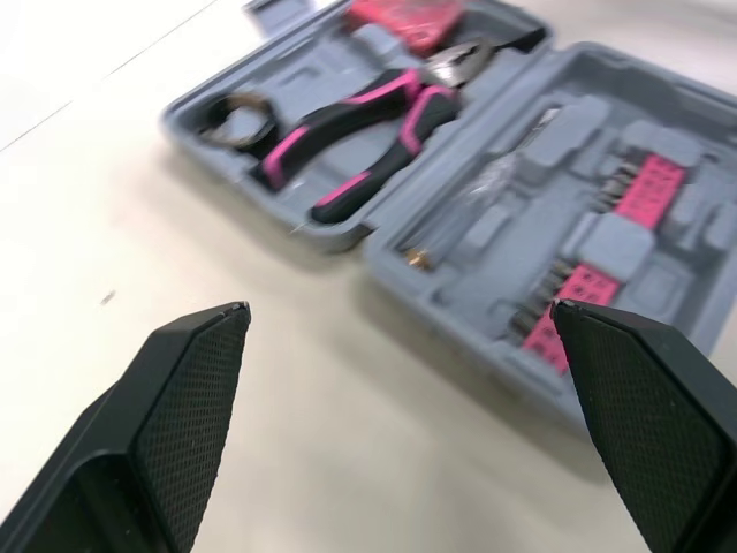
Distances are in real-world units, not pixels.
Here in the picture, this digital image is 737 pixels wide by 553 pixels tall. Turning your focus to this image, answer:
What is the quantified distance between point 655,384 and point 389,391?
0.365 feet

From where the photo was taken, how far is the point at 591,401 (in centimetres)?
8.6

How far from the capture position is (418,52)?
0.258m

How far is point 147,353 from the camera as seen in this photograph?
0.231 feet

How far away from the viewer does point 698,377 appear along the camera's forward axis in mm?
63

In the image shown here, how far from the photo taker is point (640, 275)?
0.182 metres

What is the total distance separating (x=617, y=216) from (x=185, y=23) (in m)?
0.303

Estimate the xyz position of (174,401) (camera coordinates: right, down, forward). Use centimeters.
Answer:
(-2.7, 1.8, 6.6)

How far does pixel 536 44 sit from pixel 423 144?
11.1 centimetres

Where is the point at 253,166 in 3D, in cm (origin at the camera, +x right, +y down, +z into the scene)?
(-5.0, -5.1, 21.1)

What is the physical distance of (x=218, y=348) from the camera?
83mm

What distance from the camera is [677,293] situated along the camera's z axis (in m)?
0.177

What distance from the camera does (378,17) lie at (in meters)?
0.267

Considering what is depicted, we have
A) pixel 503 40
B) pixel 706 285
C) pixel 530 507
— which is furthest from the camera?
pixel 503 40

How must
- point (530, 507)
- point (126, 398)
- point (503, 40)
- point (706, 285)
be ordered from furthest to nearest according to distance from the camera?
point (503, 40) > point (706, 285) > point (530, 507) > point (126, 398)

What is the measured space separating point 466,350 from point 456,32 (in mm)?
209

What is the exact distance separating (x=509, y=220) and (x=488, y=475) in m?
0.103

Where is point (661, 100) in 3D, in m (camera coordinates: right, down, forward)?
(0.159, -0.092, 0.235)

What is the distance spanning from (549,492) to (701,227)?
0.131 meters

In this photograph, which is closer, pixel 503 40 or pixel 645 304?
pixel 645 304

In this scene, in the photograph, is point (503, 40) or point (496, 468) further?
point (503, 40)

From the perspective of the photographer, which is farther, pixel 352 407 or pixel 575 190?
pixel 575 190

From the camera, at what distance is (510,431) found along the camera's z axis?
157 millimetres
